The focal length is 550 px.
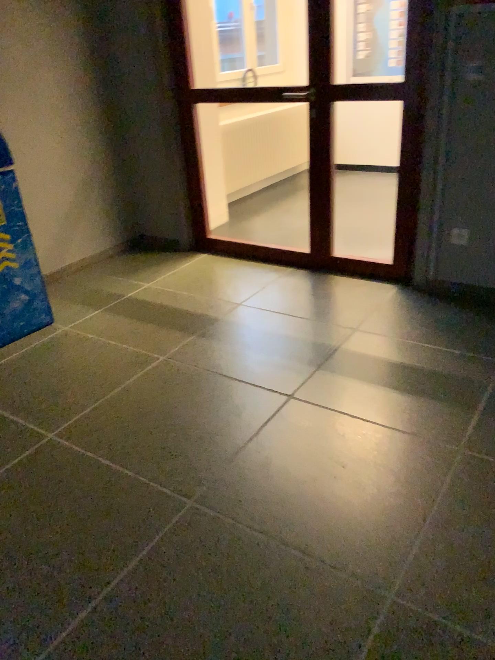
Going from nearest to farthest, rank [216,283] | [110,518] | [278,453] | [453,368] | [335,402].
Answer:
1. [110,518]
2. [278,453]
3. [335,402]
4. [453,368]
5. [216,283]

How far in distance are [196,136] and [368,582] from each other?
313cm

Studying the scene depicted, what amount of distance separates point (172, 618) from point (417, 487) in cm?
88

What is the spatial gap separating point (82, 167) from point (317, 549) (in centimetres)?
308

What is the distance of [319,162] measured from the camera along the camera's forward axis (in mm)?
3305

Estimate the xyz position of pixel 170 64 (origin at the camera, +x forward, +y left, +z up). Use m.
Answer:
(3.57, 0.50, 1.69)

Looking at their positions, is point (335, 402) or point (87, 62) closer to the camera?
point (335, 402)

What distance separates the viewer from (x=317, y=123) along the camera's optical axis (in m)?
3.19

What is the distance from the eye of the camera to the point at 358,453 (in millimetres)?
1971

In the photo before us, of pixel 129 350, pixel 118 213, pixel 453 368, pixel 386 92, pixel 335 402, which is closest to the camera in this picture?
pixel 335 402

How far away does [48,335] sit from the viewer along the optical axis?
3.01 m

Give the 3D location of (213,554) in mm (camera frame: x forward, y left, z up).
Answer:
(1626, 96, -689)

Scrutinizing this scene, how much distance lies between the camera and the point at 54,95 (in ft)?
11.4

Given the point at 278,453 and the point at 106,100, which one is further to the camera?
the point at 106,100

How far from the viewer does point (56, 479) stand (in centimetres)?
196

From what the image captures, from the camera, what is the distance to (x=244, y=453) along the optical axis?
2023 mm

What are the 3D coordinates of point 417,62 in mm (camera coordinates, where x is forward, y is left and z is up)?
(2730, -855, 1303)

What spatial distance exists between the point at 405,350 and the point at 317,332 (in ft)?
1.49

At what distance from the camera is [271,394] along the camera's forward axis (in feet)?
7.71

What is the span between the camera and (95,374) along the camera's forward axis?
2600mm

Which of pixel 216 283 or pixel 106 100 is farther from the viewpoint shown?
pixel 106 100

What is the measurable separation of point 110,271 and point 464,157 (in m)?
2.38

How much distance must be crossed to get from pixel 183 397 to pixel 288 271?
5.01ft
